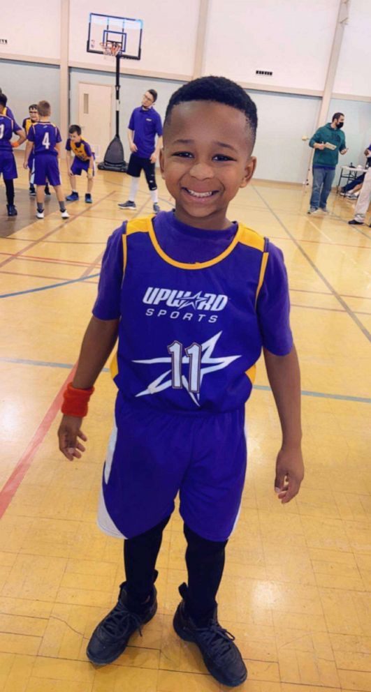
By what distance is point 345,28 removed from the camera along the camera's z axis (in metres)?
14.0

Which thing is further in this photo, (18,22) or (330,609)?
(18,22)

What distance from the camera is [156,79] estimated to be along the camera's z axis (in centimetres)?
1490

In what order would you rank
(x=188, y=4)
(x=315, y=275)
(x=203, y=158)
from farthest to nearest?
(x=188, y=4) > (x=315, y=275) > (x=203, y=158)

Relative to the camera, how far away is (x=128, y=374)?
48.9 inches

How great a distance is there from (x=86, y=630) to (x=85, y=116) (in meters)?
16.3

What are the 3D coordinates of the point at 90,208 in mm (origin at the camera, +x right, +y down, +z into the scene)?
(-1564, -2260, 8031)

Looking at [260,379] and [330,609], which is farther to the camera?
[260,379]

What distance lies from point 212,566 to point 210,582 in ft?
0.21

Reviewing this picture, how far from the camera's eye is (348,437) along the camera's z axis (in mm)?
2668

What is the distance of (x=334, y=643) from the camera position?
62.7 inches

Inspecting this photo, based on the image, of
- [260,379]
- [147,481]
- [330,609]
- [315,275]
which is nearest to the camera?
[147,481]

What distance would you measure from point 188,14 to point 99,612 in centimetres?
1638

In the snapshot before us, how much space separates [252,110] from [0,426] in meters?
1.98

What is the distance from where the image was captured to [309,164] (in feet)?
50.5

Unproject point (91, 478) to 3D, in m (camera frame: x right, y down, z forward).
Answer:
(-0.43, 0.60, 2.20)

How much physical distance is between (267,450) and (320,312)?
7.58ft

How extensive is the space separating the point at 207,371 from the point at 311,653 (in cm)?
106

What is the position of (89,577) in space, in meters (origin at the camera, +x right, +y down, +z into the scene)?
(-0.34, 0.82, 1.73)

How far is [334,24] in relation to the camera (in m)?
14.0

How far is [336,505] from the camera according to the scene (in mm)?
2180

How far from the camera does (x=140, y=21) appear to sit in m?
14.0

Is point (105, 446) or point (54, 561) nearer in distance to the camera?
point (54, 561)
